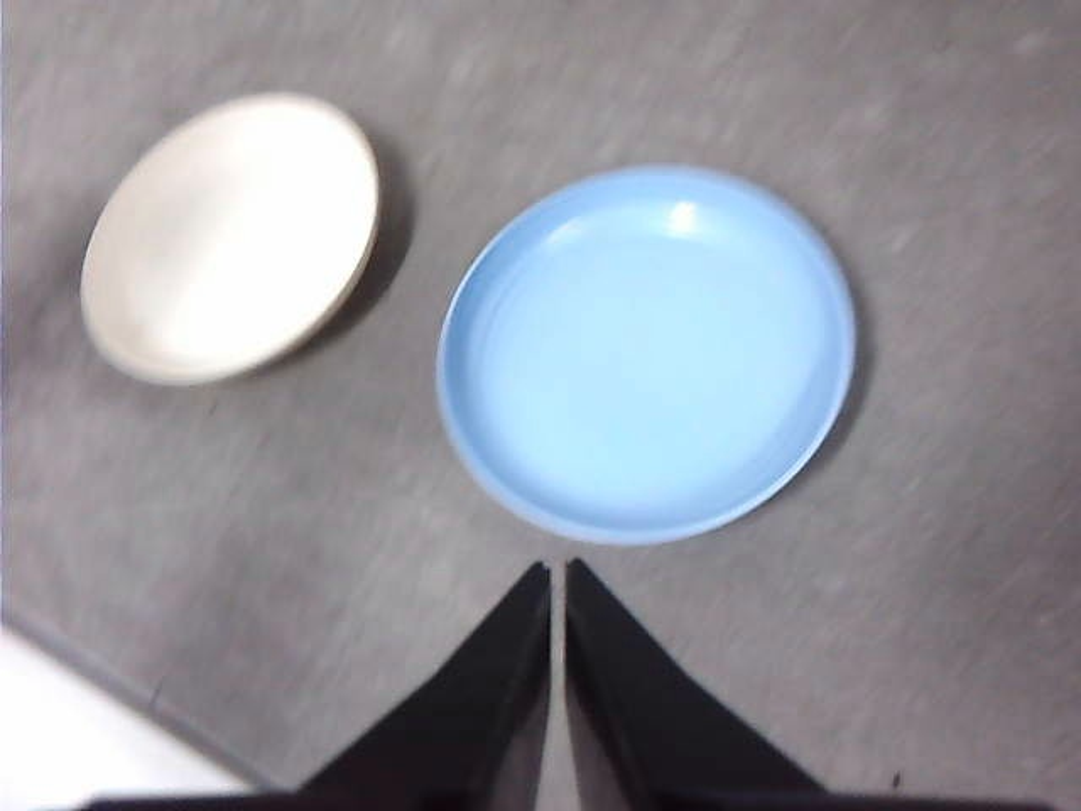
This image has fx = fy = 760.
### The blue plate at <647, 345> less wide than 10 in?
yes

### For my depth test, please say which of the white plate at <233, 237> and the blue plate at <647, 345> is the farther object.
white plate

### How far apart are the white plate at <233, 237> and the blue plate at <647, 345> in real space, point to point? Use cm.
27.9

